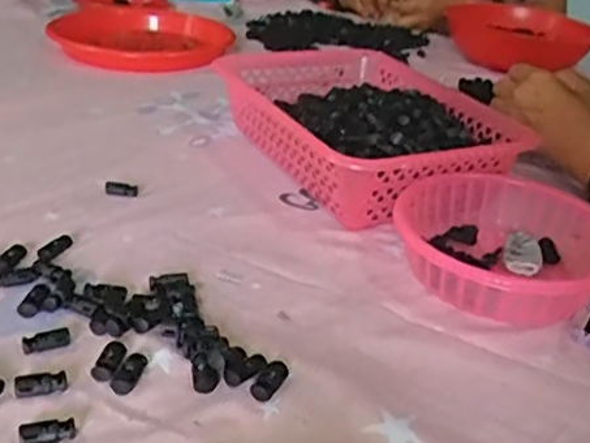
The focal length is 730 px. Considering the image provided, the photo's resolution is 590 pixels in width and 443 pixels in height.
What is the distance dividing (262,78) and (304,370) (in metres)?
0.429

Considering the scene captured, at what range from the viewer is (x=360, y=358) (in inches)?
18.08

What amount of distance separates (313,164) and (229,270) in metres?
0.131

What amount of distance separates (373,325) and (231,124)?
0.355m

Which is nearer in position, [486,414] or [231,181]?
[486,414]

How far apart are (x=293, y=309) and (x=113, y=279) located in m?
0.130

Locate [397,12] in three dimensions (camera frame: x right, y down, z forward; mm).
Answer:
(178, -362, 1252)

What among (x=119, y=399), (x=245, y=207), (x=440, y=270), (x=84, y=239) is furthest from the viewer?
(x=245, y=207)

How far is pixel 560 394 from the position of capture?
0.445 m

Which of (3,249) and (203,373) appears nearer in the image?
(203,373)

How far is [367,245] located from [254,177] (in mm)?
149

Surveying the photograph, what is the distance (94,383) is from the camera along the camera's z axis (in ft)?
1.394

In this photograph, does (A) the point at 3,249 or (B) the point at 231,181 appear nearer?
(A) the point at 3,249

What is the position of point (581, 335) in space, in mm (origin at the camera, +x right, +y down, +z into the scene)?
(194, 77, 483)

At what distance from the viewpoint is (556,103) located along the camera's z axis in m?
0.696

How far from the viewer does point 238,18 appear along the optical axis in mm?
1204

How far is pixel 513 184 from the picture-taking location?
1.959ft

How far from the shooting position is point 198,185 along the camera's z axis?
656 millimetres

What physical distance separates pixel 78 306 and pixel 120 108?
377 millimetres

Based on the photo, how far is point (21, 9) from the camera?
1.106 metres

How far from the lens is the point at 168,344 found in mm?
456

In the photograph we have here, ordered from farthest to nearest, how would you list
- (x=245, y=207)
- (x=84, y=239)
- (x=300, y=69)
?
(x=300, y=69) > (x=245, y=207) > (x=84, y=239)

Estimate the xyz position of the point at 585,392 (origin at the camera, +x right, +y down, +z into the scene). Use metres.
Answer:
(0.182, 0.107, 0.446)
